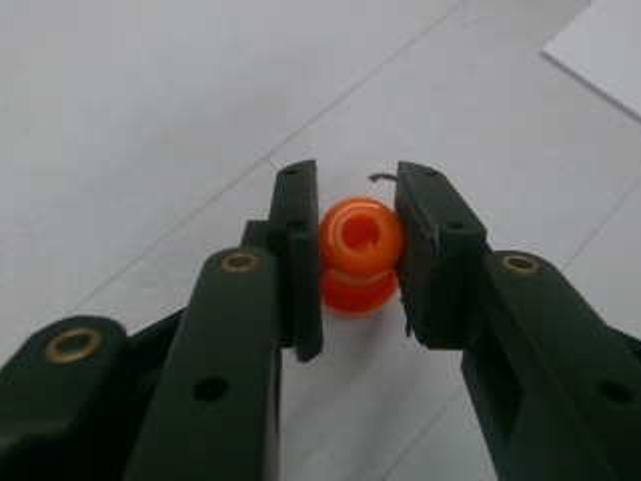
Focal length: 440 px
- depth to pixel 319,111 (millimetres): 146
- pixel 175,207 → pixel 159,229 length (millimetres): 8
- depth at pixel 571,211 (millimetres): 134
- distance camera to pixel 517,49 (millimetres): 157
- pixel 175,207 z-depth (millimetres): 132
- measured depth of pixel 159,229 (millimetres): 129
